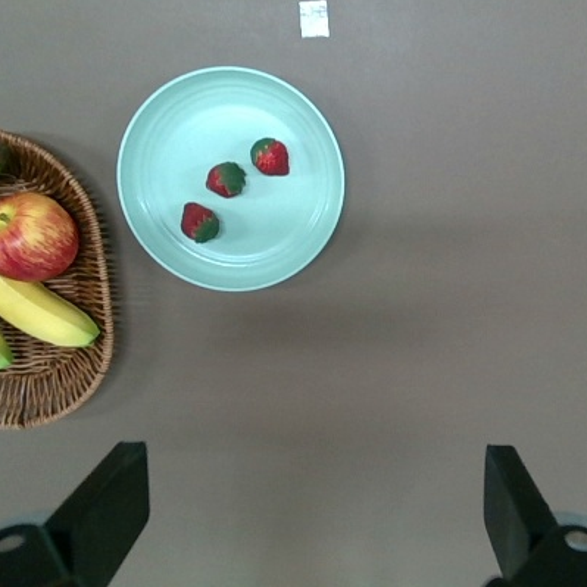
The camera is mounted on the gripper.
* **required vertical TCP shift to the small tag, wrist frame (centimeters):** up by 23.1
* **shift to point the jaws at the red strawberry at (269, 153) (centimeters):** left by 6.4, up by 10.8
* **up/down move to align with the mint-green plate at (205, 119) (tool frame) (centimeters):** up by 13.9
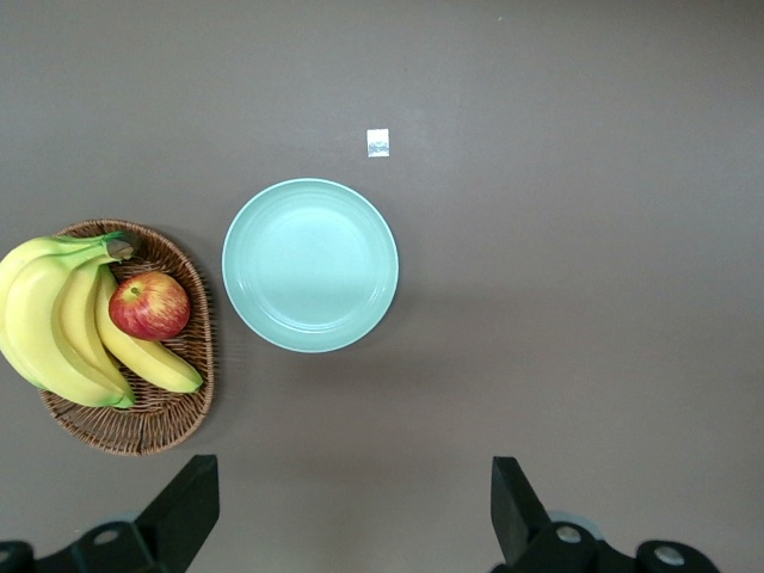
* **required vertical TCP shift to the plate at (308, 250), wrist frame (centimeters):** up by 7.7
